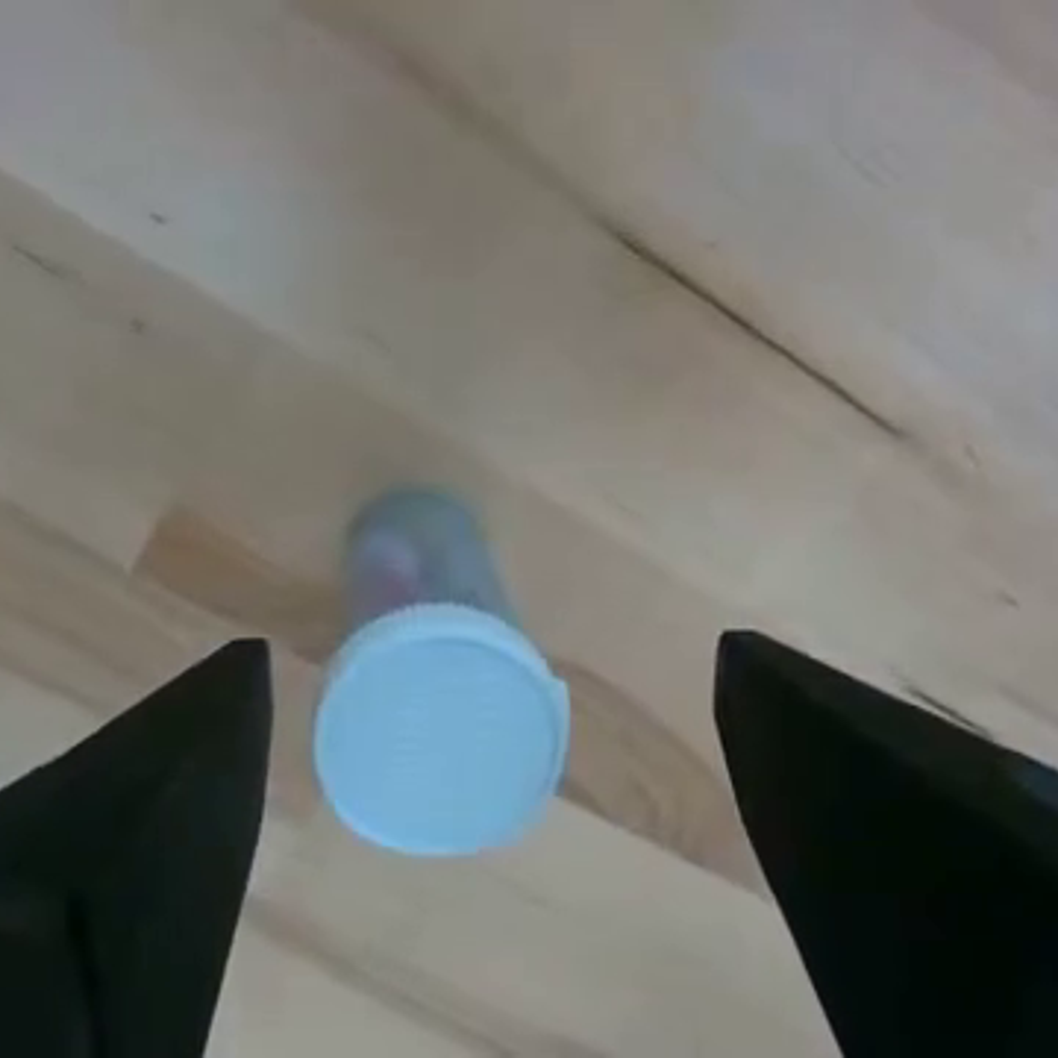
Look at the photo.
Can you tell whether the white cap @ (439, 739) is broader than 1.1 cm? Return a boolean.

True

